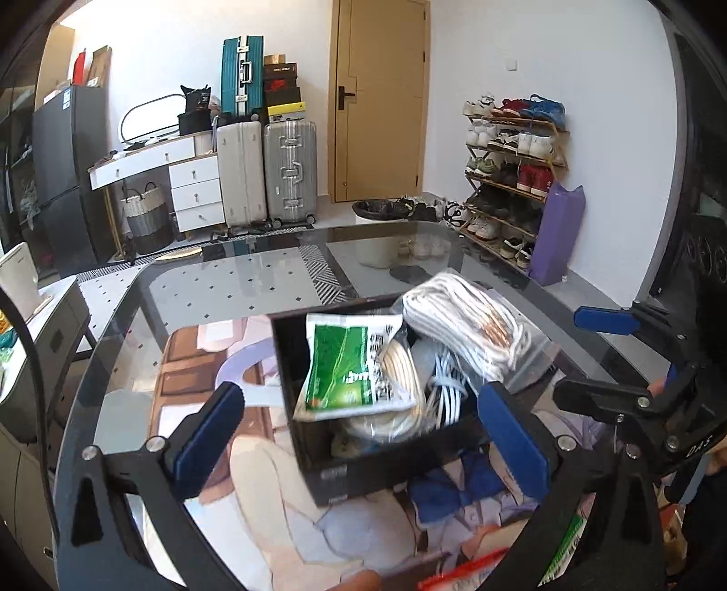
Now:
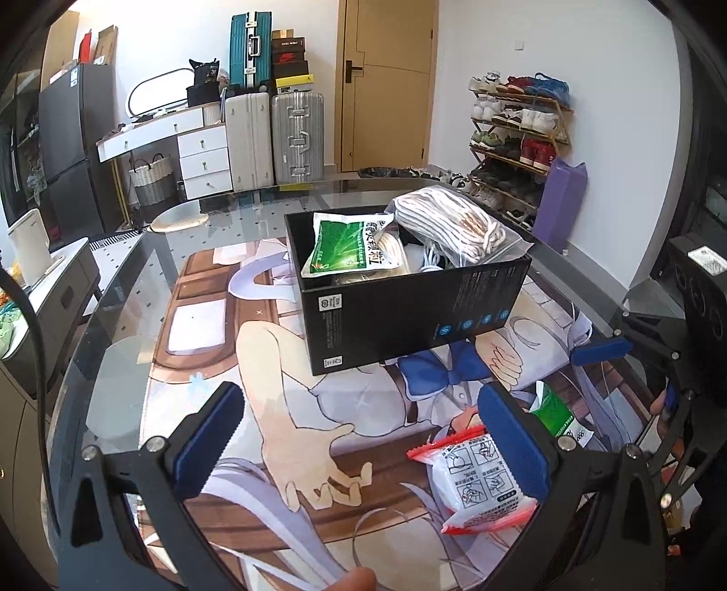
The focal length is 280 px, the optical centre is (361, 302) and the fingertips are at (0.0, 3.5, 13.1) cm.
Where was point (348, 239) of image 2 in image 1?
[349, 355]
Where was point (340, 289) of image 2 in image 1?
[349, 461]
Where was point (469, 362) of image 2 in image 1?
[482, 478]
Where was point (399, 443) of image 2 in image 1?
[409, 573]
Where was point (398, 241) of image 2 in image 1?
[407, 350]
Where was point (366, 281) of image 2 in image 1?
[375, 448]
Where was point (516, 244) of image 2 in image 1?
[542, 349]
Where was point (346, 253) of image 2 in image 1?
[347, 381]
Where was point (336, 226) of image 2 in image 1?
[333, 334]
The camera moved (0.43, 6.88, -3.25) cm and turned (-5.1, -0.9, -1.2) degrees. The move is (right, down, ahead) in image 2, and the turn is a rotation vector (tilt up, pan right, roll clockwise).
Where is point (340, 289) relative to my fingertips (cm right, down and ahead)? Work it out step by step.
Match in image 1: (349, 461)
Lens distortion: too large to triangulate
Depth by eye: about 15.1 cm
Right of the camera = (x - centre x) * depth / focal length = (340 - 361) * 15.1 / 280 = -1.1 cm
Down from the camera = (y - centre y) * depth / focal length = (289 - 302) * 15.1 / 280 = -0.7 cm
Offset = (right, down, depth) - fingertips = (-1.1, -0.7, 15.1) - (0.0, 3.5, 13.1) = (-1.1, -4.2, 2.0) cm
Between the fingers? no
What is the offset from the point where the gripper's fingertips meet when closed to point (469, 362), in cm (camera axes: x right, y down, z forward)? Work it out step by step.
Match in image 1: (482, 478)
Lens distortion: too large to triangulate
Depth by eye: about 20.3 cm
Right of the camera: about 8.4 cm
Down from the camera: about 4.7 cm
Offset = (right, down, depth) - fingertips = (8.4, 4.7, 20.3) - (0.0, 3.5, 13.1) = (8.4, 1.2, 7.2) cm
Between the fingers? no
